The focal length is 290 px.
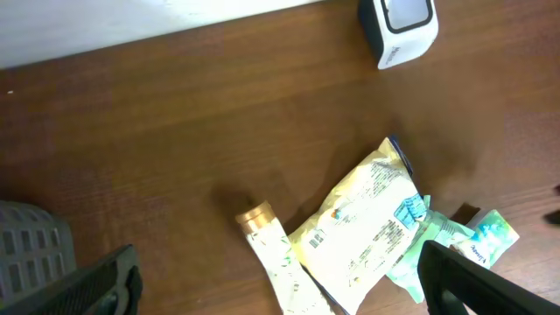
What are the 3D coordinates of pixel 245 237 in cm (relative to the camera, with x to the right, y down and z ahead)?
(-4.9, 10.5, 37.9)

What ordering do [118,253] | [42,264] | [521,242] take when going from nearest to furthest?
[118,253]
[42,264]
[521,242]

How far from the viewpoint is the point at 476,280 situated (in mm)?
71

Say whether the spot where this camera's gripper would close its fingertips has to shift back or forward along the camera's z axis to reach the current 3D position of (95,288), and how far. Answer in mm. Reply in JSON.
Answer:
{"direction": "back", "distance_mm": 21}

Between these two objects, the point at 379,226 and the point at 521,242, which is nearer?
the point at 379,226

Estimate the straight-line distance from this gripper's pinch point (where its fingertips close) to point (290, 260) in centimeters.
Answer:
29.4

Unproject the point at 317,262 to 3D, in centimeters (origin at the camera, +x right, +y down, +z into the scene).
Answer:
(4.7, 13.8, 37.9)

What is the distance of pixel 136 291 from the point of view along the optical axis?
97 millimetres

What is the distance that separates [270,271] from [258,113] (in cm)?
23.2

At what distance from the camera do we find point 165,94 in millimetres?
446

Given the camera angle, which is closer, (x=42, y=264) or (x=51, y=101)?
(x=42, y=264)

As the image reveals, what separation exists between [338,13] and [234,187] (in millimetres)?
337

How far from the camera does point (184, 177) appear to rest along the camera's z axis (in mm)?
425

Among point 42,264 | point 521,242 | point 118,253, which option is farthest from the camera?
point 521,242

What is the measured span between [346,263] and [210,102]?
0.31 m

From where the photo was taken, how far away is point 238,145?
0.43 meters

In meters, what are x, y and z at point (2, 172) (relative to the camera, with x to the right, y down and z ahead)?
(-0.415, 0.021, 0.418)

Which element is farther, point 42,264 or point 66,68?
point 66,68

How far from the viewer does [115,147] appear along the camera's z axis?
0.43 m

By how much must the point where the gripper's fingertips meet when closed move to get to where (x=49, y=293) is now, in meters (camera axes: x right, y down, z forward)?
(-0.051, -0.003, -0.032)

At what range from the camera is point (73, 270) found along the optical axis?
0.39 metres

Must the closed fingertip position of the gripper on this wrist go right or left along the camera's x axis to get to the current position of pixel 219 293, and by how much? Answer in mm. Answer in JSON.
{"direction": "left", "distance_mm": 87}

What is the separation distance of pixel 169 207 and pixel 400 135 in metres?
0.37

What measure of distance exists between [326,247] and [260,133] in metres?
0.19

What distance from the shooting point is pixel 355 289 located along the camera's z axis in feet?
1.24

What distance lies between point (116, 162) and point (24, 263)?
0.17 meters

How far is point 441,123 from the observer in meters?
0.45
